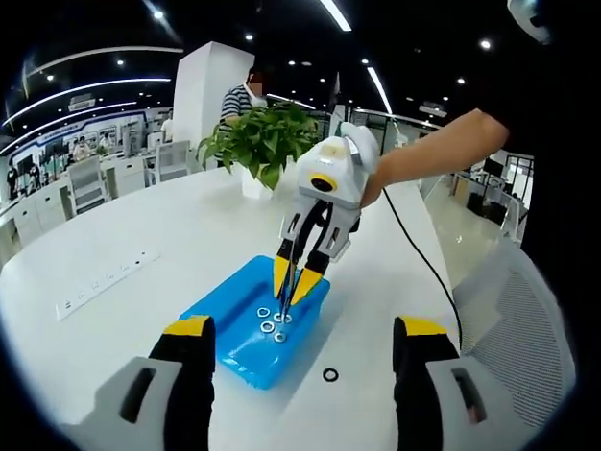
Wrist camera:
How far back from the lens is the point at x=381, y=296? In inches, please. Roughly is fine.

About 12 inches

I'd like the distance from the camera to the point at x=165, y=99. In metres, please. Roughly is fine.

About 3.72 metres

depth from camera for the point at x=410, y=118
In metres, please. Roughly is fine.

About 4.75 metres

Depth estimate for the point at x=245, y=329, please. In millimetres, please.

About 235 millimetres

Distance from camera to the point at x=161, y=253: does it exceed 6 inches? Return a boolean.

True

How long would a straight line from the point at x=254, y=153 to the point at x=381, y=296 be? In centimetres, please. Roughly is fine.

About 49 centimetres

